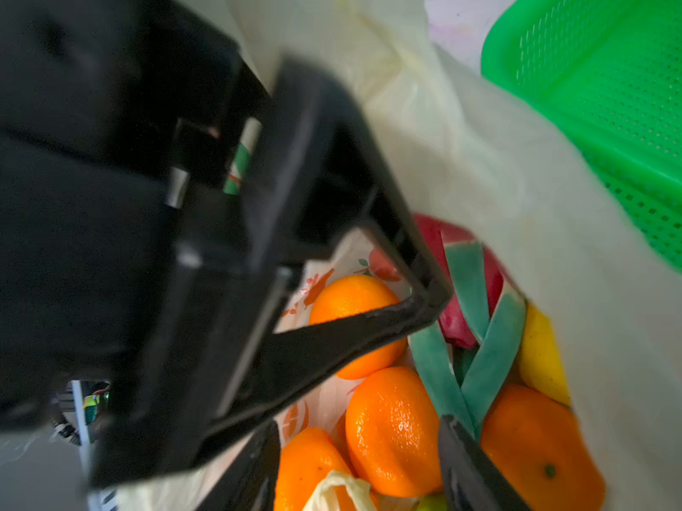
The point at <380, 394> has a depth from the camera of 0.179 m.
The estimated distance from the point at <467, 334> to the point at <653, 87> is 0.308 m.
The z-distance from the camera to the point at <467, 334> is 0.167 m.
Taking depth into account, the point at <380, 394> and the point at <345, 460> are 0.053 m apart.
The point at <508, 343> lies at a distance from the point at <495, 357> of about 0.011 m.
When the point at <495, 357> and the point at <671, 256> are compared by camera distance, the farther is the point at <671, 256>.
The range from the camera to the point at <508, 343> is 0.158 m.
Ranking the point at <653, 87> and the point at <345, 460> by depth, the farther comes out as the point at <653, 87>.
